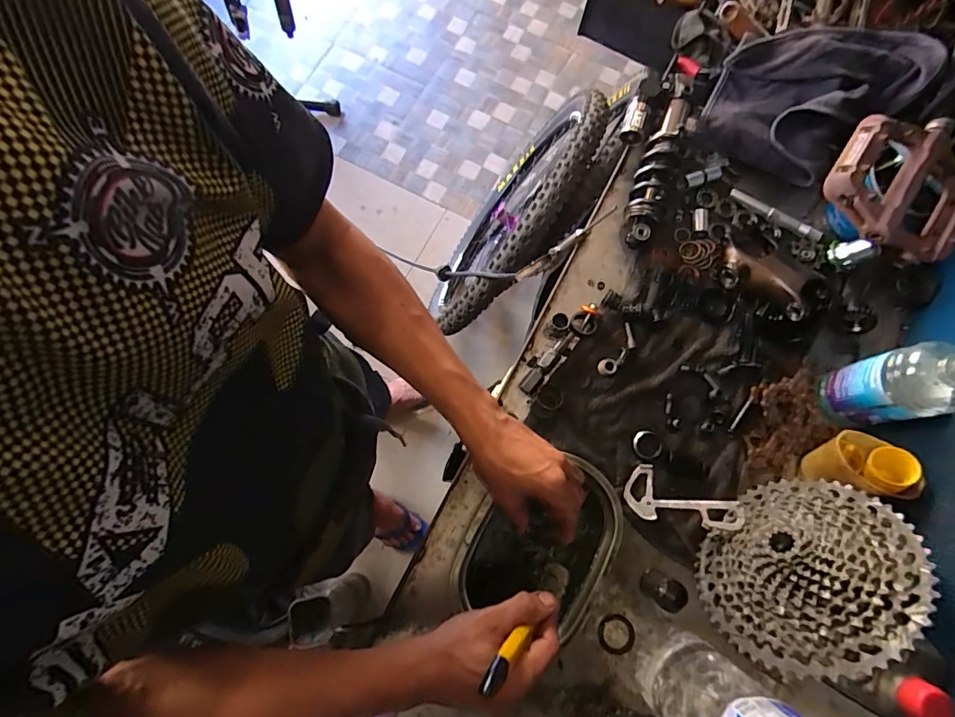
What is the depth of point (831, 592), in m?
0.438
